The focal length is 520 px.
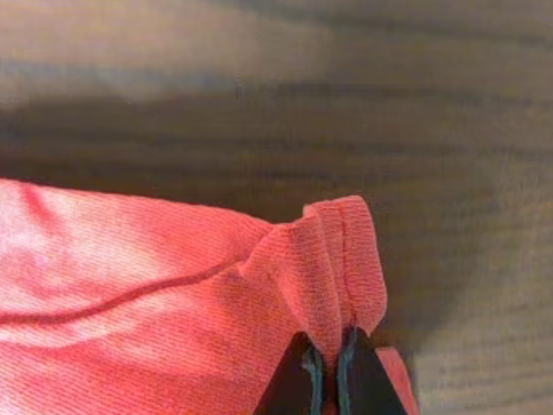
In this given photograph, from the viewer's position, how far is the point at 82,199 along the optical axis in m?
0.145

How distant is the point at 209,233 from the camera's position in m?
0.142

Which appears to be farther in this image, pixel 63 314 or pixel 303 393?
pixel 63 314

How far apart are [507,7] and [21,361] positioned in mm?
176

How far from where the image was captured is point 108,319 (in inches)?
5.81

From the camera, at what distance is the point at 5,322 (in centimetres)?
15.5

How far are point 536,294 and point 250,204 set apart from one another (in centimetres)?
9.8

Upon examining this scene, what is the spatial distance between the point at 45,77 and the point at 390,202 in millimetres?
114

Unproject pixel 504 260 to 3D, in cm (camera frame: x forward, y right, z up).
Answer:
(16.3, 7.4, -1.7)

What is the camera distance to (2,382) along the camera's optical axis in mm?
153

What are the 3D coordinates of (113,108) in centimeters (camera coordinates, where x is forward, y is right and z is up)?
(16.5, -5.0, 3.1)

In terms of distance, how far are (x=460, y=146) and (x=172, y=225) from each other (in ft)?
0.298

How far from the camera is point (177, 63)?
0.533 feet

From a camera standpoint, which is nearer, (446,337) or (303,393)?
(303,393)

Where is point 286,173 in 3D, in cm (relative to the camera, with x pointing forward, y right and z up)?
(16.5, 0.3, 1.1)

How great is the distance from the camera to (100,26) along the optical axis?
0.533 feet

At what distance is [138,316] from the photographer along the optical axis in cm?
14.5

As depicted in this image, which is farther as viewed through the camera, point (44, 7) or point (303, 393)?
point (44, 7)

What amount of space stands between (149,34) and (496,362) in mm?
153

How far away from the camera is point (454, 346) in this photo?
0.551 ft

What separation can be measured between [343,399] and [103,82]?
0.131 meters
